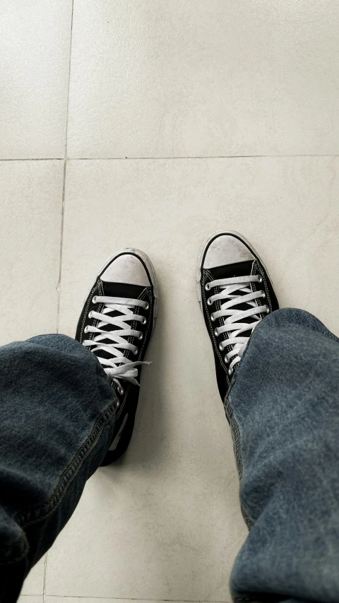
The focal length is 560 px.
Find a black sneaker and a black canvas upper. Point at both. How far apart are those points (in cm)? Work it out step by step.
Black sneaker: at (120, 331), depth ≈ 74.4 cm
Black canvas upper: at (141, 346), depth ≈ 74.5 cm
Gap in the image plane ≈ 3.4 cm
Depth gap = 74.5 − 74.4 = 0.1 cm
Straight-line distance = √(gap in the image plane² + depth gap²) = √(3.4² + 0.1²) = 3.4 cm
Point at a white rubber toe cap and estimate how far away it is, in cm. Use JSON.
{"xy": [126, 271], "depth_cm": 74.7}
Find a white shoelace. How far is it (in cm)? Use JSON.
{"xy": [116, 337], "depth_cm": 74.2}
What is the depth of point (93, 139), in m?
0.776
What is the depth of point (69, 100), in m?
0.788
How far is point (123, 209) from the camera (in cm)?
76.3
